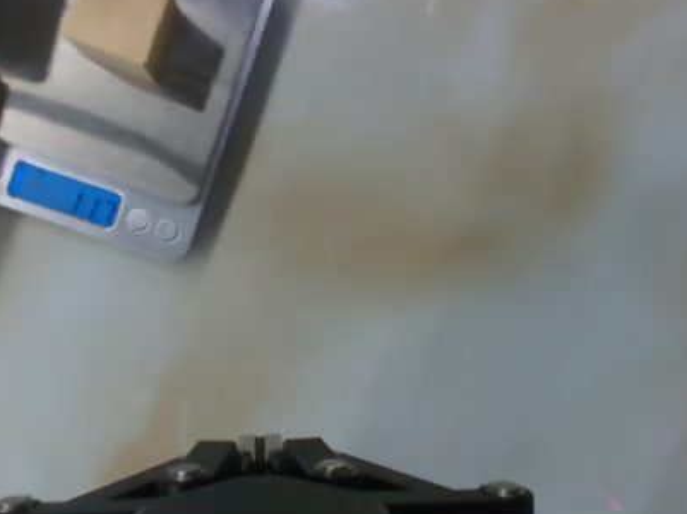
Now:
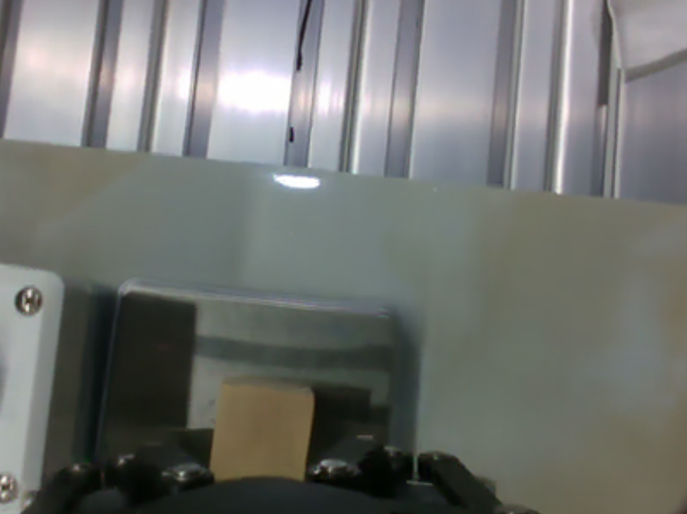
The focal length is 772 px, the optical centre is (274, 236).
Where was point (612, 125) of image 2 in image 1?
out of view
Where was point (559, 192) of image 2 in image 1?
out of view
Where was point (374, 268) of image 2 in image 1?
out of view
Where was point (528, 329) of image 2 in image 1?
[397, 19]
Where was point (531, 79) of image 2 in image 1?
out of view
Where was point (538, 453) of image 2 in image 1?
[376, 128]
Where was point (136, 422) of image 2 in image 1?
[23, 6]
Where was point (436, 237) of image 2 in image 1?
out of view
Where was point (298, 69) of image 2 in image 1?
out of view
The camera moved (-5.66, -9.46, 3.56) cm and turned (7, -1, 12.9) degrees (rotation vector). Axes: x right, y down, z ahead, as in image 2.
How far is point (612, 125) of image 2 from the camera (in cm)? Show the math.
Same point in image 1: out of view, so can't triangulate
Depth by eye: about 30.4 cm
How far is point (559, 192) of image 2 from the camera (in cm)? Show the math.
Same point in image 1: out of view, so can't triangulate
Depth by eye: about 30.1 cm
